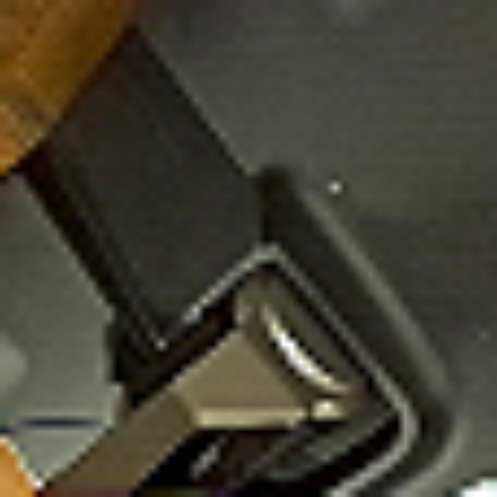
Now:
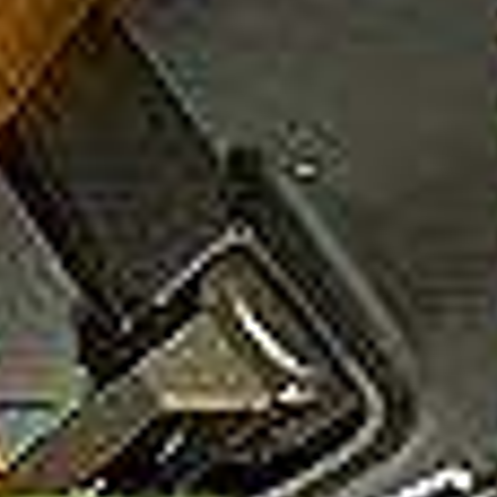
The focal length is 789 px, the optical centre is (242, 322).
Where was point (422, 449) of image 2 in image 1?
[454, 466]
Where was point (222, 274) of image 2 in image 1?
[254, 292]
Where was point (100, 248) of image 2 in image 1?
[134, 270]
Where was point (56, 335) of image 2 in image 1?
[90, 354]
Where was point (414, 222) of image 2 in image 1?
[443, 238]
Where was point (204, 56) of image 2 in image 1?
[233, 79]
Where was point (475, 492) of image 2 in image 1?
out of view
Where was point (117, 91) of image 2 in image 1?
[146, 114]
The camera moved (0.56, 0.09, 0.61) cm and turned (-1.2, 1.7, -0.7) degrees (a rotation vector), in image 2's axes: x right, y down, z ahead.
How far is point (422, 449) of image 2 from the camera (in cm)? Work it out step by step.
Match in image 1: (454, 466)
Lens distortion: small
Corrected for the turn = (454, 466) rotated by (1.2, -1.7, 0.7) degrees = (427, 450)
Disparity in x = 427 - 422 = 5 px, too small to triangulate
Depth ≈ 55.5 cm
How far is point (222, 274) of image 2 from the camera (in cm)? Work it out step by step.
Match in image 1: (254, 292)
Lens distortion: small
Corrected for the turn = (254, 292) rotated by (1.2, -1.7, 0.7) degrees = (231, 275)
Disparity in x = 231 - 222 = 9 px, too small to triangulate
Depth ≈ 52.1 cm
